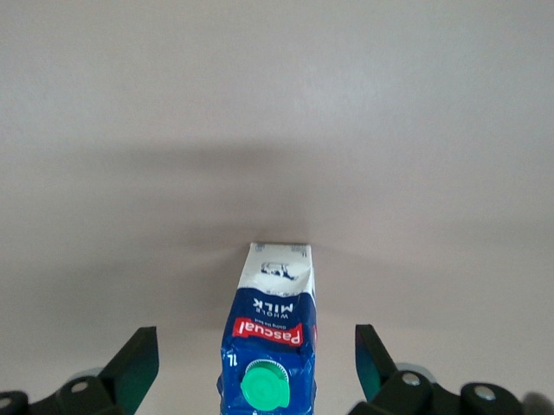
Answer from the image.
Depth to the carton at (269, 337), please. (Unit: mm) 242 millimeters
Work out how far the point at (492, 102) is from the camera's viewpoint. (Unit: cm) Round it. 37 centimeters
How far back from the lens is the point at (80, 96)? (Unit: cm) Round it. 38 centimeters
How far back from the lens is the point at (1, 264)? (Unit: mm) 430 millimeters
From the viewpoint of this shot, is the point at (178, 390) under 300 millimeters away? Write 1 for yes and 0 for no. 0
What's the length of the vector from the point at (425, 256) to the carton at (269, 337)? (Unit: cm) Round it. 26 centimeters
